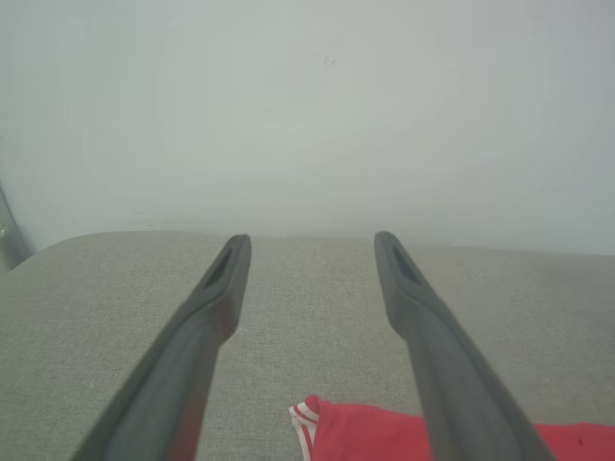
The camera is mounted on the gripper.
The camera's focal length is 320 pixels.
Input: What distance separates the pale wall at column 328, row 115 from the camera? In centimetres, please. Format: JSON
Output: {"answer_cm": 57.7}
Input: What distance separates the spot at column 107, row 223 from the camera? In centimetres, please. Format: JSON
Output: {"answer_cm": 70.4}
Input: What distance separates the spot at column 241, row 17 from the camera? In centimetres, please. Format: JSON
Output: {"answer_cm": 50.7}
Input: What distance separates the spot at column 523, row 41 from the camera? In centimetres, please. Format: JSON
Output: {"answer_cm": 50.8}
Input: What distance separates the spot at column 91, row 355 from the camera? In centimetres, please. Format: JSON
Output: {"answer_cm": 28.9}
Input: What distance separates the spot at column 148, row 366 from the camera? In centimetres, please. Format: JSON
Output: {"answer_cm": 6.3}
